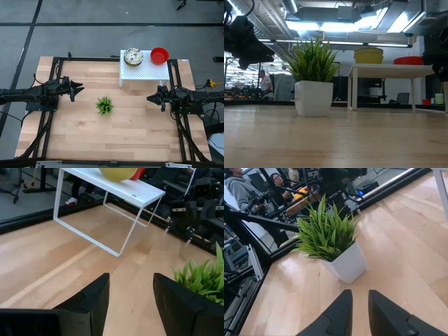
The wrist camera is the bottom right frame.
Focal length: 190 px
(1) Are the gripper and the white pot at (348,264) aligned to within 3.7 centimeters?
(A) Yes
(B) No
Solution: (B) No
(2) Tool tip moves 10 centimeters along its heading. Still short of the white pot at (348,264) afterwards?
(A) Yes
(B) No
Solution: (A) Yes
